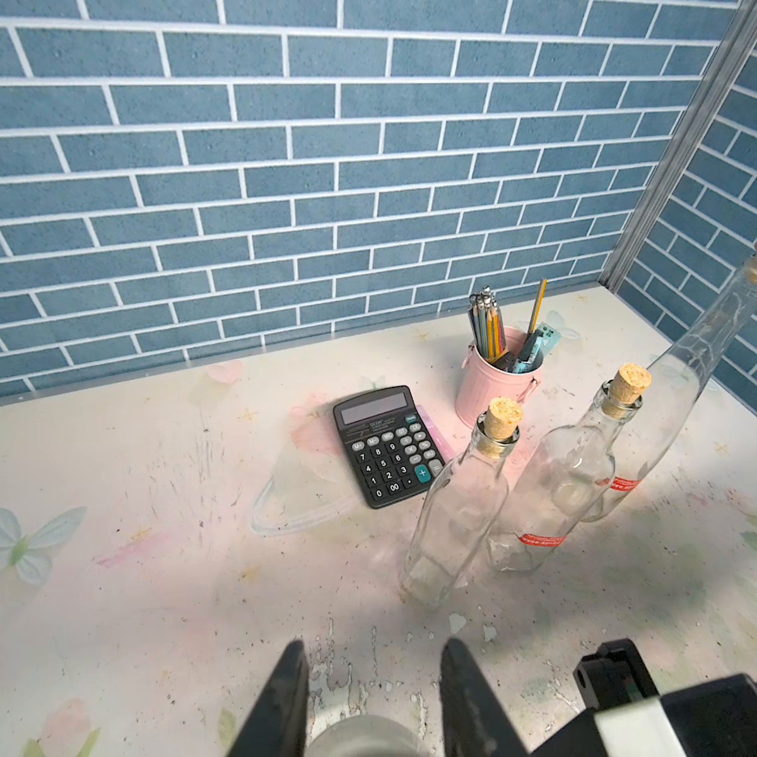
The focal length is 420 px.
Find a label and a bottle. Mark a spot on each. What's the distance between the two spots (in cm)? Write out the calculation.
Label: at (534, 540), depth ≈ 42.4 cm
Bottle: at (466, 495), depth ≈ 31.9 cm
Difference in the image plane ≈ 11.0 cm
Depth difference = 42.4 - 31.9 = 10.5 cm
Distance = √(difference in the image plane² + depth difference²) = √(11.0² + 10.5²) = 15.2 cm
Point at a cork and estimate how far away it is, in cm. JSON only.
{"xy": [504, 414], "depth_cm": 27.6}
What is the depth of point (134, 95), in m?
0.435
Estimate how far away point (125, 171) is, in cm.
47.8
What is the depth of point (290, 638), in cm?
43.2
